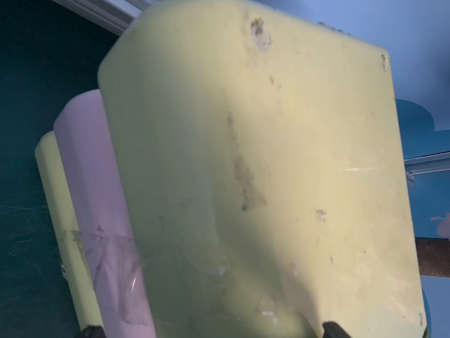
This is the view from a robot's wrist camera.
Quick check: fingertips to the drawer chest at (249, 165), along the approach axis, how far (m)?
Around 0.011 metres to go.

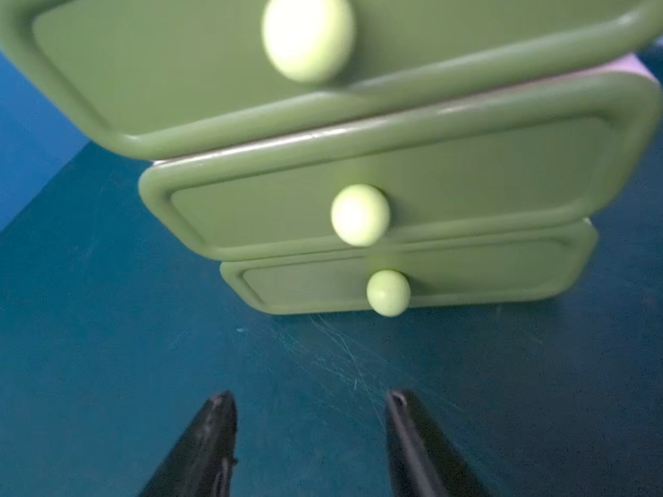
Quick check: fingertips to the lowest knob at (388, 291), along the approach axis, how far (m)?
Around 0.089 metres to go.

